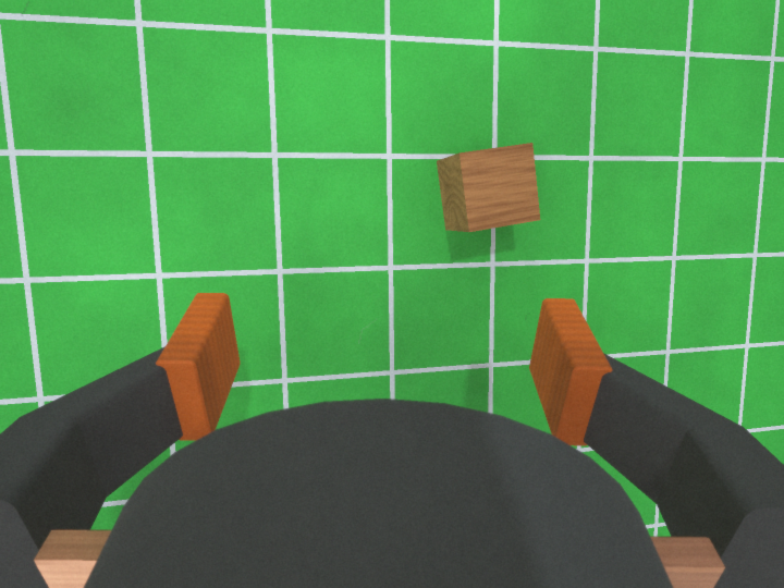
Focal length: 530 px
Q1. would 78 millimetres of forward travel leave the gripper short of the block at x=489, y=188
A1. No

Q2. How far do the fingertips need to slide left or right to match up with the block at x=489, y=188, in millimeters? Tell me briefly.
A2. It's 34 millimetres to the right.

Q3. How much farther forward along the tool axis is the surface at x=314, y=363 than the fingertips, in millimeters? Tell me briefly.
A3. Around 41 millimetres forward.

Q4. left or right of the jaws: the surface at x=314, y=363
Tell me briefly.
A4. Left, as far as I can tell.

Q5. Is it a move to the right to line the TCP up with the surface at x=22, y=248?
A5. No

Q6. How far forward along the gripper's pointing direction does the surface at x=212, y=68 sit relative to the gripper's fingertips, in millimeters? Tell me briefly.
A6. 77 millimetres forward.

Q7. Does reaching the surface at x=212, y=68 mean moving the hand left or right? Tell me briefly.
A7. Left, as far as I can tell.

